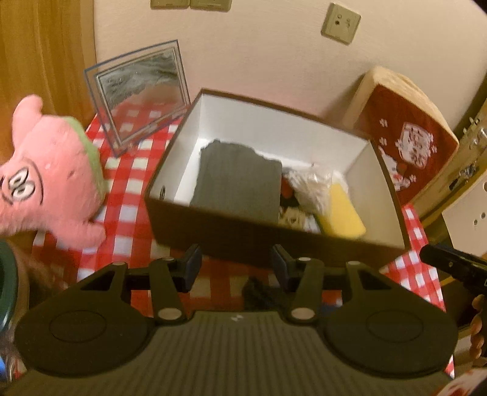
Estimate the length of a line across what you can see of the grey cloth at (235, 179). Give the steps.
Real size ≈ 13.7 cm
Edge pixels: (198, 172), (280, 189)
Size in pixels = √((280 − 198)² + (189 − 172)²) = 84 px
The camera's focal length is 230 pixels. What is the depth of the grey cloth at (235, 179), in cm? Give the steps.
Distance from the camera = focal length × real size ÷ size in pixels = 230 × 13.7 ÷ 84 = 37.5 cm
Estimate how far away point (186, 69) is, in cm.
47.5
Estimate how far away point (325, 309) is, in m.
0.27
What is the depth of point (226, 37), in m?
0.42
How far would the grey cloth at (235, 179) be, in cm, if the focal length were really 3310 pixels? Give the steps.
Distance from the camera = focal length × real size ÷ size in pixels = 3310 × 13.7 ÷ 84 = 539.8 cm
